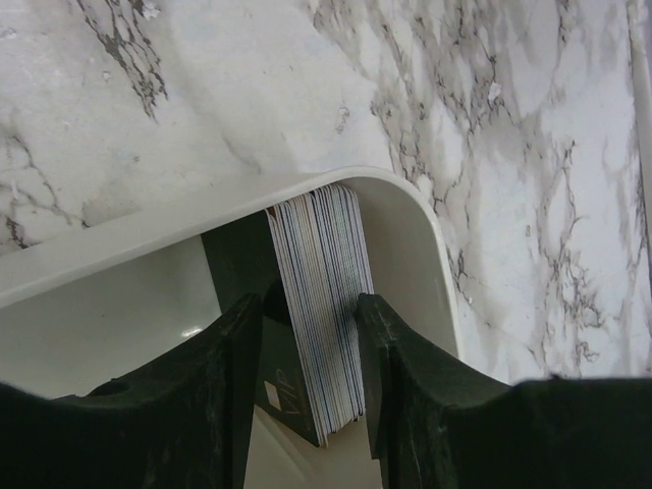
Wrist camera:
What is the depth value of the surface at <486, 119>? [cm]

25.0 centimetres

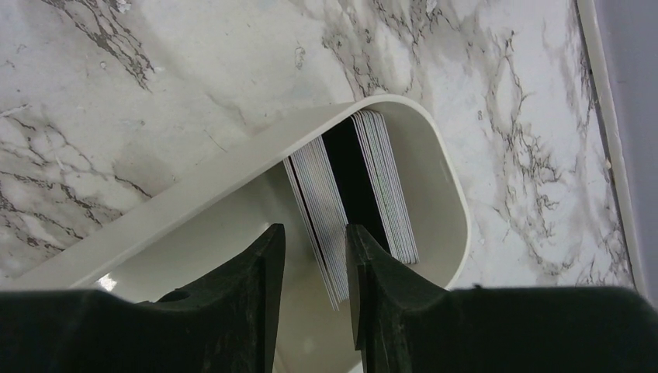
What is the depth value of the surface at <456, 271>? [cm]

16.4 centimetres

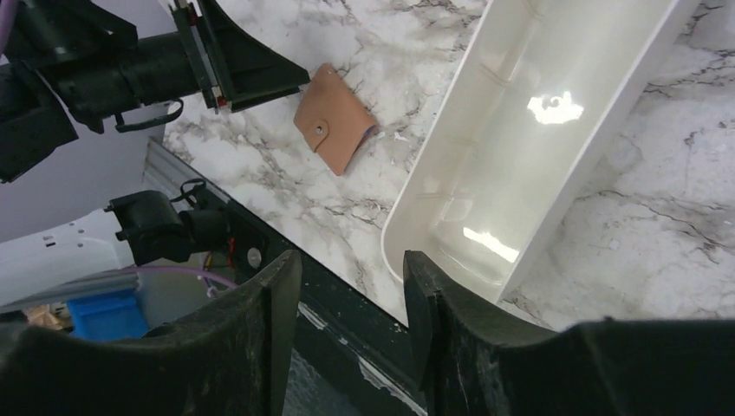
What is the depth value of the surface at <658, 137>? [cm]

25.7 centimetres

